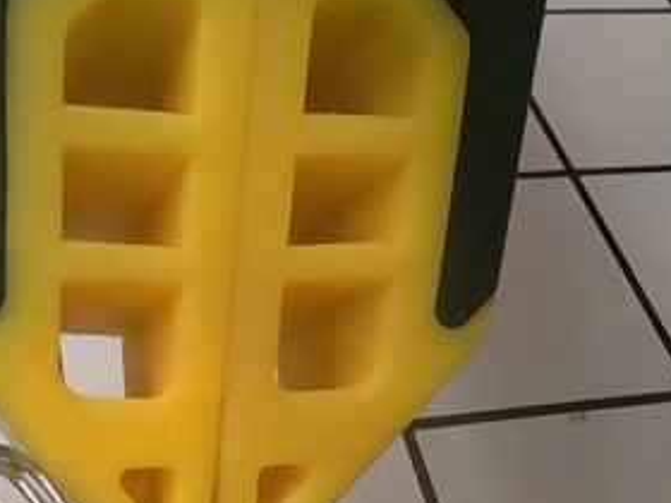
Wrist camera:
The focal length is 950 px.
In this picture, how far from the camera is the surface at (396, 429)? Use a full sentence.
The surface at (396, 429) has a depth from the camera of 9.2 centimeters.
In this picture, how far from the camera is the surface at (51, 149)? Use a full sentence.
The surface at (51, 149) has a depth from the camera of 7.6 centimeters.
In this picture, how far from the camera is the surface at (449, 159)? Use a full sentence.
The surface at (449, 159) has a depth from the camera of 8.9 centimeters.
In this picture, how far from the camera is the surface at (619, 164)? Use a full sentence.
The surface at (619, 164) has a depth from the camera of 38.8 centimeters.
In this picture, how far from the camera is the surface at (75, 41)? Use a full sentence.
The surface at (75, 41) has a depth from the camera of 7.8 centimeters.
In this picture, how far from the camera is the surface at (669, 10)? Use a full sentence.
The surface at (669, 10) has a depth from the camera of 47.2 centimeters.
